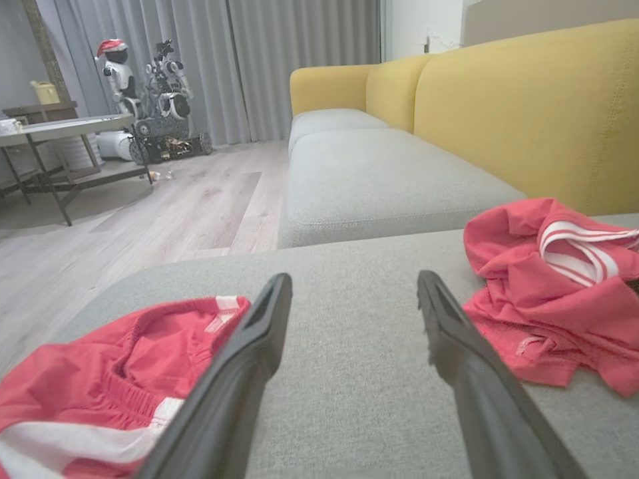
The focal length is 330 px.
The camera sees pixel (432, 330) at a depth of 8.3 cm.
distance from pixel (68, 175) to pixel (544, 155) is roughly 326.1 cm
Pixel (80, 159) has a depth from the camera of 293.7 cm.
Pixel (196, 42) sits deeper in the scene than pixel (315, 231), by 264.4 cm.
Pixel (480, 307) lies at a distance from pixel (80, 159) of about 350.8 cm.
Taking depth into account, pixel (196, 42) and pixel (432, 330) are 393.4 cm apart.
